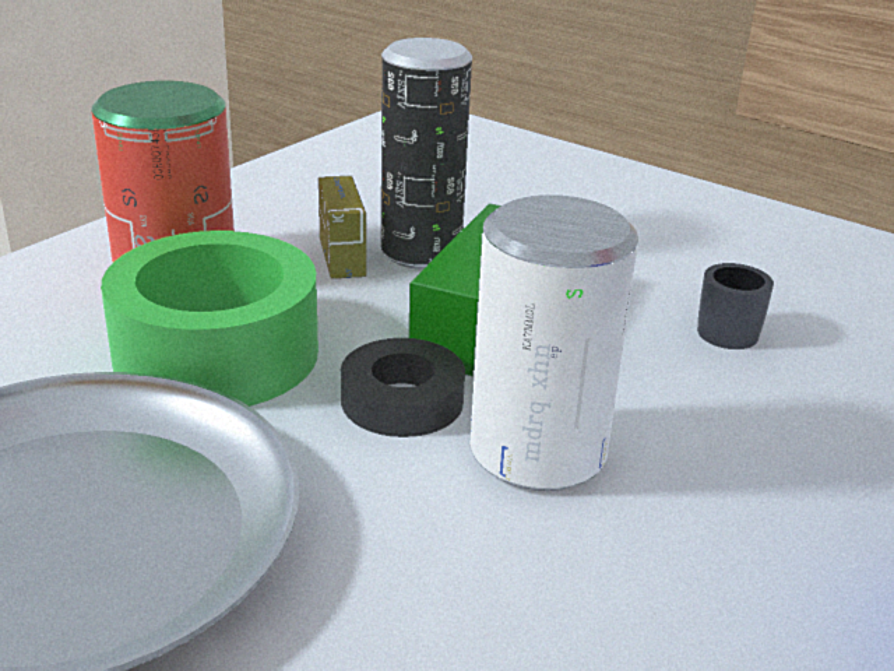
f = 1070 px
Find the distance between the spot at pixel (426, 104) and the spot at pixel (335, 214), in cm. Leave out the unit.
8

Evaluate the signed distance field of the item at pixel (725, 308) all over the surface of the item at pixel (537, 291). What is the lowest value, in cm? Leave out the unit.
12

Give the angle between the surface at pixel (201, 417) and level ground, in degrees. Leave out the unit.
32

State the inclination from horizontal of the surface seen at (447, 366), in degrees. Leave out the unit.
0

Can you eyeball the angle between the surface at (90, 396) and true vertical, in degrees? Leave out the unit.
52

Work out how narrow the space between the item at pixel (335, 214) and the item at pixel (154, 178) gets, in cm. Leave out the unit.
6

